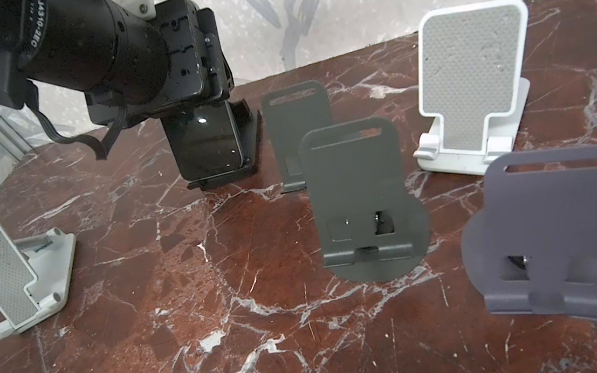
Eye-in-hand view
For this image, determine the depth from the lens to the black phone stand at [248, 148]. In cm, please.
39.2 cm.
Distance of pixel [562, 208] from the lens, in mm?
173 mm.
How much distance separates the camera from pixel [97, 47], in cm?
22.2 cm.
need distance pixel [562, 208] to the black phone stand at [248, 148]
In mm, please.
285 mm.
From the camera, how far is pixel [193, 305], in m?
0.298 m.
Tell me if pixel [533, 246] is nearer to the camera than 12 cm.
No.
